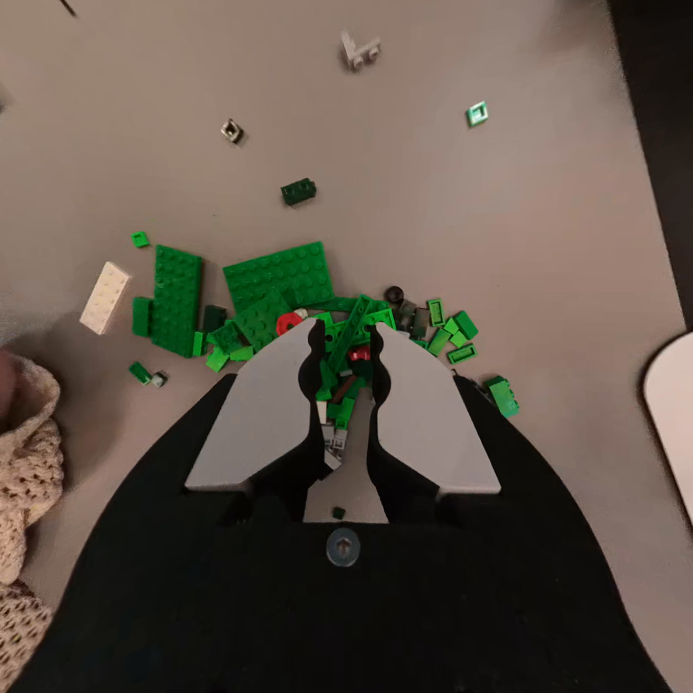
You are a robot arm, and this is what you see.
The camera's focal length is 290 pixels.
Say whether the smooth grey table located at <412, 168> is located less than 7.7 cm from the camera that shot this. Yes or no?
No.

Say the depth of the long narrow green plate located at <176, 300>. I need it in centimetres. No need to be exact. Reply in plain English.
The camera is 18 cm from the long narrow green plate located at <176, 300>.

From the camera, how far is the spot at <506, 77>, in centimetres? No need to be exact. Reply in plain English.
It's roughly 14 cm from the lens.

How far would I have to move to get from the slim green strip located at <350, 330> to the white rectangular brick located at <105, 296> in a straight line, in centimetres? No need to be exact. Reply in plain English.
roughly 16 cm

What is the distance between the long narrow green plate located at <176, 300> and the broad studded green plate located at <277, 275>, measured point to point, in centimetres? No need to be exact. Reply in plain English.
My estimate is 7 cm.

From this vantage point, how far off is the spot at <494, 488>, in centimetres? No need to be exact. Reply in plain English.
6 cm from the camera.

